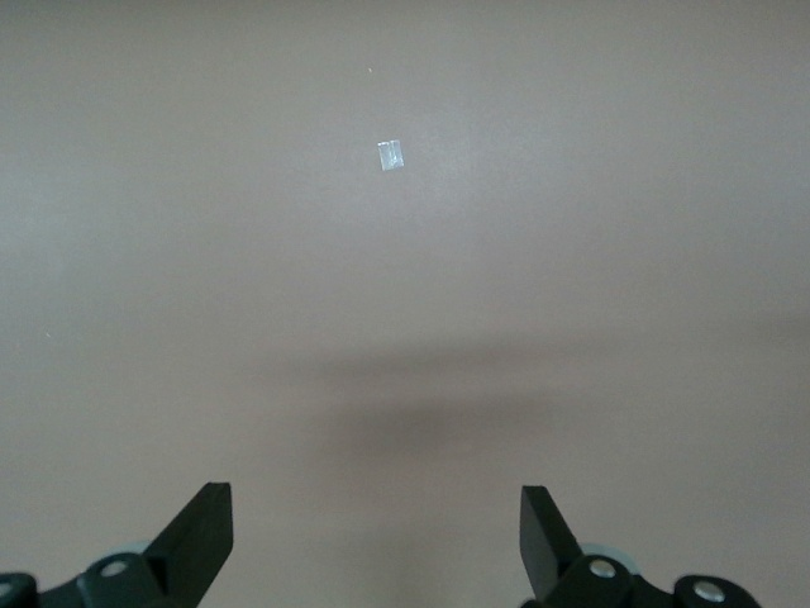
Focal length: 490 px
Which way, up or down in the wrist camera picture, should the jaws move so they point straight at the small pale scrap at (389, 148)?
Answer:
up
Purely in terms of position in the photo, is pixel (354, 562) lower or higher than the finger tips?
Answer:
lower
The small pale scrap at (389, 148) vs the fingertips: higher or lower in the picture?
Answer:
higher
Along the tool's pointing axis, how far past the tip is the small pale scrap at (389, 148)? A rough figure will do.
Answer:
40 centimetres
